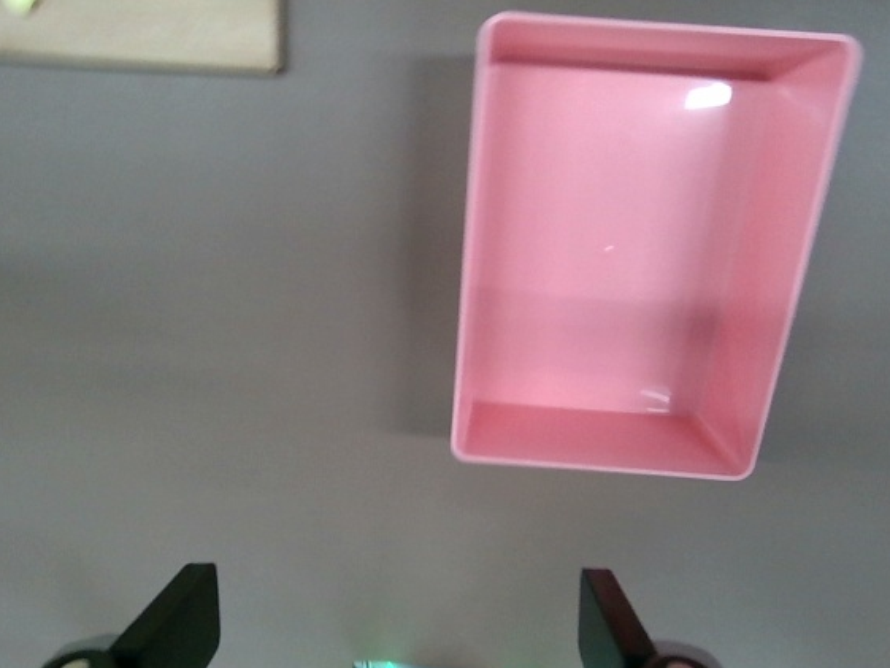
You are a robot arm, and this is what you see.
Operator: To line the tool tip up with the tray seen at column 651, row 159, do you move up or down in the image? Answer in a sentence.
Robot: In the wrist camera frame, the gripper points at the tray seen at column 651, row 159 by going up.
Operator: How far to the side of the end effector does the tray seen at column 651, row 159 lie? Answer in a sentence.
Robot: Relative to the jaws, the side-to-side position of the tray seen at column 651, row 159 is 0.185 m to the right.
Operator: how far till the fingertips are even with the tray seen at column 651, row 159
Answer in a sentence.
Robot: Moving straight along its axis, the tool tip reaches the level of the tray seen at column 651, row 159 after 0.364 m.
